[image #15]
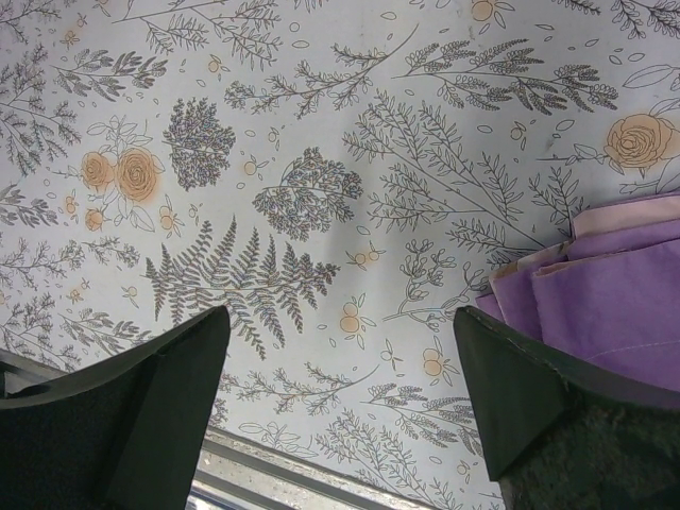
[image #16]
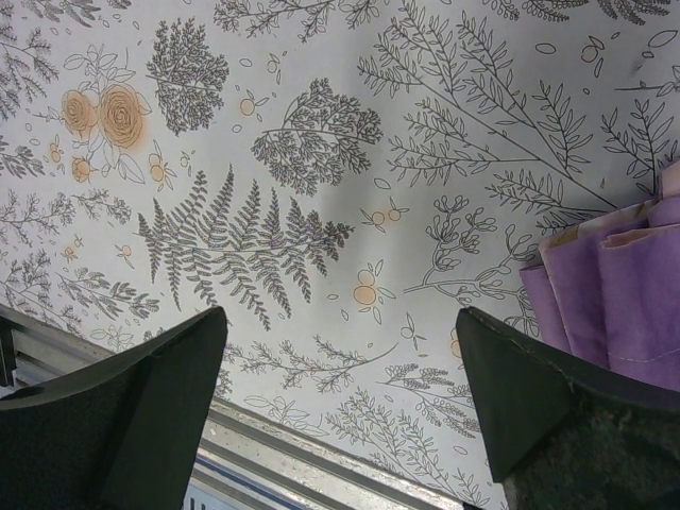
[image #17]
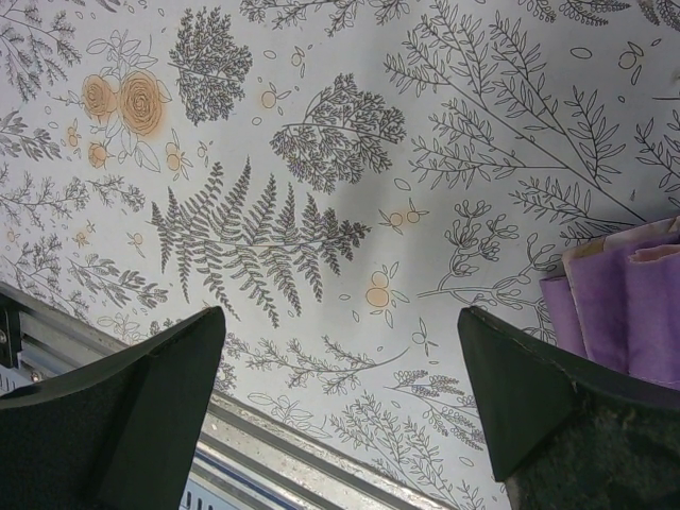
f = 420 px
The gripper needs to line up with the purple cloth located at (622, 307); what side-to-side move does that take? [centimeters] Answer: 11.0 cm right.
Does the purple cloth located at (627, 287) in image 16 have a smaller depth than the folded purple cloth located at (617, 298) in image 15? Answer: Yep.
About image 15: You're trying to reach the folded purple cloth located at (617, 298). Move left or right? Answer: Right.
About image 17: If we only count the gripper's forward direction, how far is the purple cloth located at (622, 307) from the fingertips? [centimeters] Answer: About 0.9 cm.
